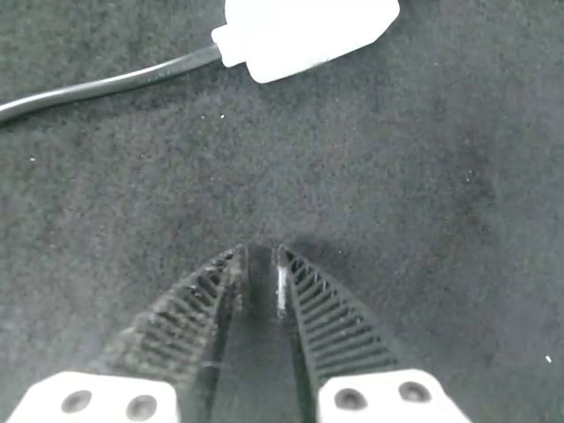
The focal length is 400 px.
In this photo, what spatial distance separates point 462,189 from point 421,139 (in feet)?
0.079

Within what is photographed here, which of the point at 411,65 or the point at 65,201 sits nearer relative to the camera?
the point at 65,201

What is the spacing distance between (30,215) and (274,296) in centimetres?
8.0

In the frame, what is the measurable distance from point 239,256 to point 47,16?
0.097m

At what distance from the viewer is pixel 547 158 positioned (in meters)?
0.157

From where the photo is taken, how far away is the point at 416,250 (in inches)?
5.74

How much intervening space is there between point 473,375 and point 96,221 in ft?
0.469

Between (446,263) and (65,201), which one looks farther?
(446,263)

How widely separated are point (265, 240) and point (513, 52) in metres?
0.121

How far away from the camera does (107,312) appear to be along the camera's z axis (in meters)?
0.126

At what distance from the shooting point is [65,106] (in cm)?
12.6

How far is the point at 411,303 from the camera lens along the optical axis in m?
0.145

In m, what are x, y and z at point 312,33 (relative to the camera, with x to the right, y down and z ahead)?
(0.011, -0.054, 0.126)

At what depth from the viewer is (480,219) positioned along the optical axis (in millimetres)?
151

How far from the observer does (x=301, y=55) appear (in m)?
0.130

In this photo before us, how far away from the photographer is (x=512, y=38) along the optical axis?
6.17 inches

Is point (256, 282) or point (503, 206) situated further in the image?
point (503, 206)

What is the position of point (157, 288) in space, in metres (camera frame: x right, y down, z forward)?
(-0.038, 0.027, 0.129)

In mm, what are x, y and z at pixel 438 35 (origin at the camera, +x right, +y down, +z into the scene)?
(60, -64, 151)

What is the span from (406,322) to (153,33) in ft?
0.431

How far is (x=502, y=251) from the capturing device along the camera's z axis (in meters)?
0.152
